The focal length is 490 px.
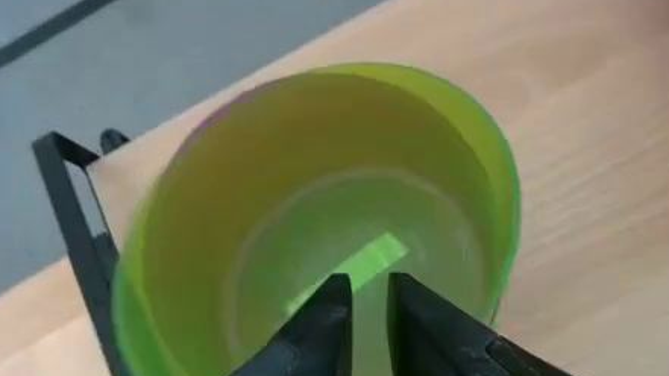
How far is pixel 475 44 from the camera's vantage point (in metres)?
0.220

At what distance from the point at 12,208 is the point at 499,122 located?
1.535 m

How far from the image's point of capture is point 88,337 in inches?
14.09

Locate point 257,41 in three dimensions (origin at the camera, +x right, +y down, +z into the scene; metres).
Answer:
(-0.219, -0.413, 1.406)

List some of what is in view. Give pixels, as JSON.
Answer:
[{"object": "green bowl", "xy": [328, 222]}]

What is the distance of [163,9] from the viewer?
4.865 feet

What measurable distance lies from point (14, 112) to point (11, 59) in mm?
184

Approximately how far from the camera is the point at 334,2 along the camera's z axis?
140.5 centimetres

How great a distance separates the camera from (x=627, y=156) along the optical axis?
197 millimetres

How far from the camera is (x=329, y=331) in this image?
7.2 centimetres

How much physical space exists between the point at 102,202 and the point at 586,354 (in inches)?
7.87

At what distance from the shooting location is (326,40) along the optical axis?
0.230 m

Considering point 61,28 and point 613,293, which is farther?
point 61,28

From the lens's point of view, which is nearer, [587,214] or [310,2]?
[587,214]

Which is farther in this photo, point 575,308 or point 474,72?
point 474,72

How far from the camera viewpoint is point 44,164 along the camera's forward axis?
0.192 metres

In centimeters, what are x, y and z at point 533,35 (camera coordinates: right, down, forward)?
(8.7, -6.6, 21.7)

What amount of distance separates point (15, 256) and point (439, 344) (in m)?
1.562
